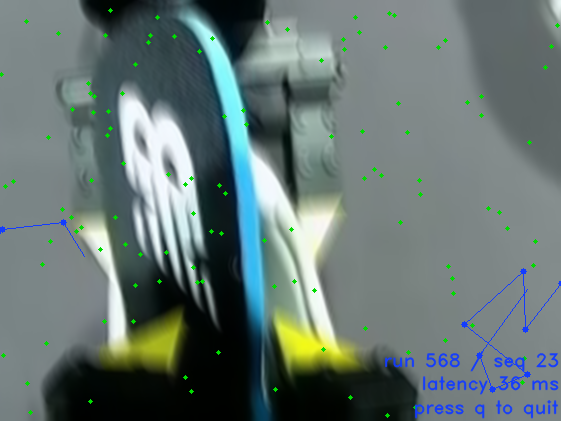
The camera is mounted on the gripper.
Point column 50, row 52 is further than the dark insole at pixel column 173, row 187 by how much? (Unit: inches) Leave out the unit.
5.8
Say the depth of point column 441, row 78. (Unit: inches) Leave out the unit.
11.4
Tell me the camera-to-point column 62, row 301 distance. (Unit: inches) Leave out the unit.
8.6
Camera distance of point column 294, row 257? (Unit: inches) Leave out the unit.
5.6
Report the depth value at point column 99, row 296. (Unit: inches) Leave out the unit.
8.8
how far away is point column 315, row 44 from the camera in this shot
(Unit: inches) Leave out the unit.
7.0
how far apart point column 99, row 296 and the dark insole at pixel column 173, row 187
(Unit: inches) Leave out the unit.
5.8
